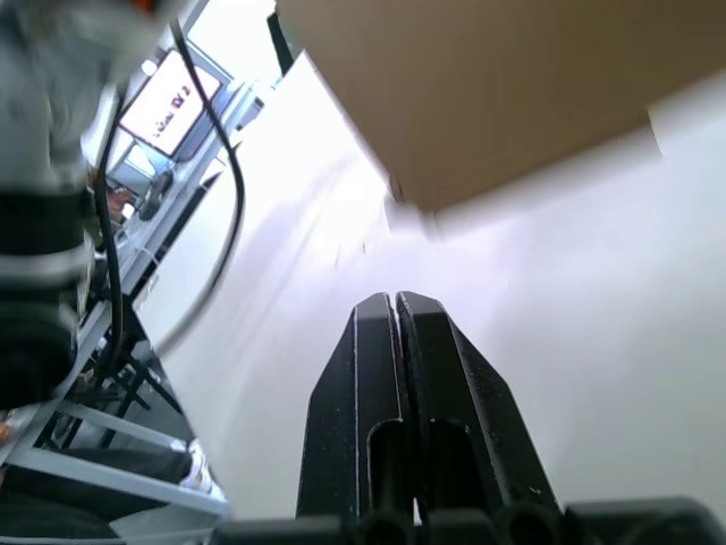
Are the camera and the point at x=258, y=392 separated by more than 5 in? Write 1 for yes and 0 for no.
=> 1
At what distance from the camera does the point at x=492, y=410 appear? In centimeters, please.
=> About 6.6 cm from the camera.
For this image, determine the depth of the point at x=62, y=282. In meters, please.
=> It's roughly 0.235 m from the lens.
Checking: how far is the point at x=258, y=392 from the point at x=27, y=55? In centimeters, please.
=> I get 19.0 cm.
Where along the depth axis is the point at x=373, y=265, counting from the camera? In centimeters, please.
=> It's 23.9 cm away.
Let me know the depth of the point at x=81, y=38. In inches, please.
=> It's 7.1 in away.
